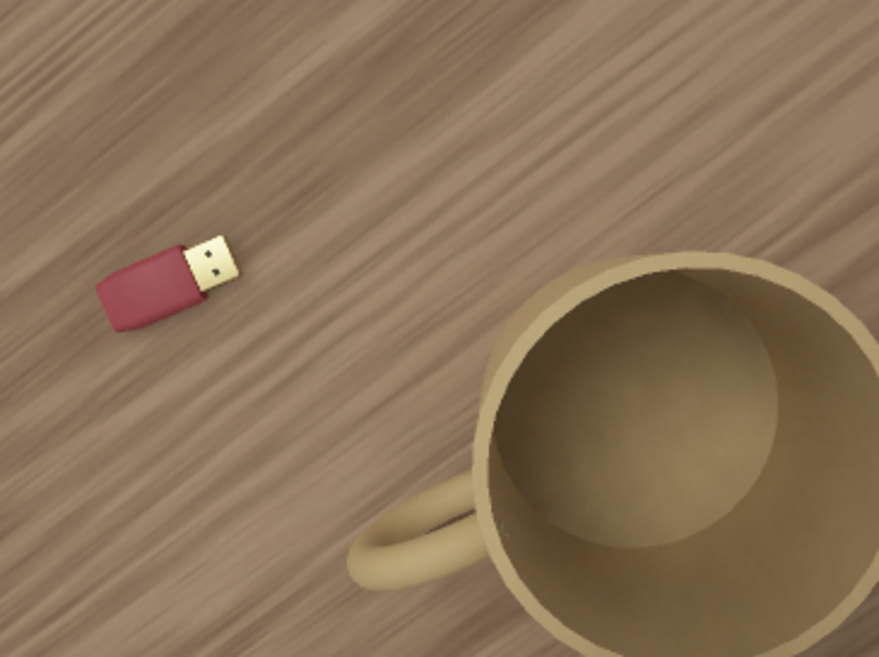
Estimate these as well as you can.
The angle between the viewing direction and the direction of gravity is 5°.
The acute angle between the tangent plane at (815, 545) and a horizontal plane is 90°.
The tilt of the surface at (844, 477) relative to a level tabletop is 90°.
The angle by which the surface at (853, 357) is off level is 89°.
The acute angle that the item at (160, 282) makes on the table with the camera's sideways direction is 23°.
